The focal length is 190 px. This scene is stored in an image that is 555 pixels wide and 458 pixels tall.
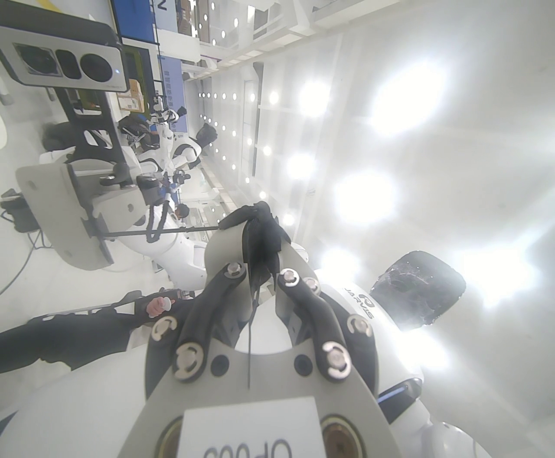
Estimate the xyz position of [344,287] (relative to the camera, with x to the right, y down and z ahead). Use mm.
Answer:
(165, 127, 411)

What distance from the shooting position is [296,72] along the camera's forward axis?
4.60m

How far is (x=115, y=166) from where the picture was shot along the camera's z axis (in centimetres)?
14.7

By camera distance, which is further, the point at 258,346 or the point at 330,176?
the point at 330,176

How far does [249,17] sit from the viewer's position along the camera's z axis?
4822 millimetres

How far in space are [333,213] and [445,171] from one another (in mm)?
1993

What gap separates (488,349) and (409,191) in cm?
239.8

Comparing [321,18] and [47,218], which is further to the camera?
[321,18]

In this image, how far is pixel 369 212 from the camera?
12.527 ft

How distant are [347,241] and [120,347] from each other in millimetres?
4150

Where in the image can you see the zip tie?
(249, 343)

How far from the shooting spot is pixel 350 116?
388.5 centimetres

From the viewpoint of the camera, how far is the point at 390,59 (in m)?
3.33

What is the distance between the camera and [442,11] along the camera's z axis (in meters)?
2.85

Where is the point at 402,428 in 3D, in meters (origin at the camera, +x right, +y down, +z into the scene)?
(0.218, 0.323, 0.311)

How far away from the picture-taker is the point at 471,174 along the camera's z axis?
105.42 inches

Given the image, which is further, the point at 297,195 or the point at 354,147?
the point at 297,195

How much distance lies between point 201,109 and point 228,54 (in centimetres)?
188.7
